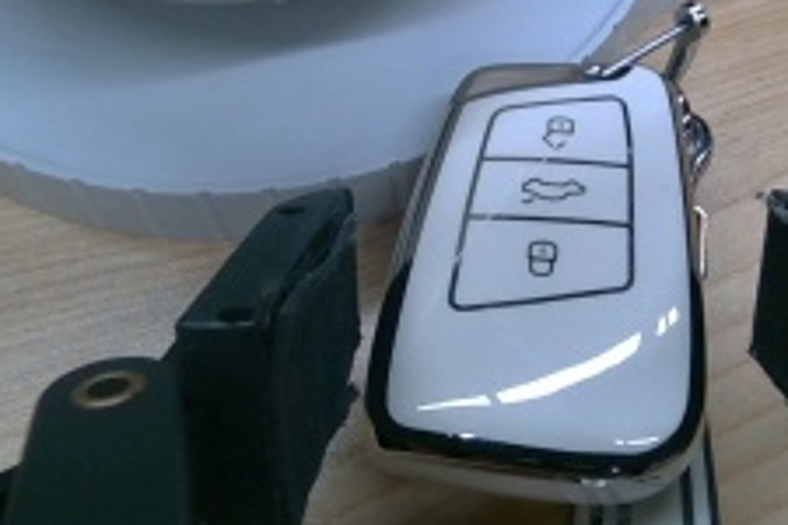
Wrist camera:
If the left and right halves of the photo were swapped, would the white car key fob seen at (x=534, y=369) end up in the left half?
yes
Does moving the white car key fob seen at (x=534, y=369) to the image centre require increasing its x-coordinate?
no
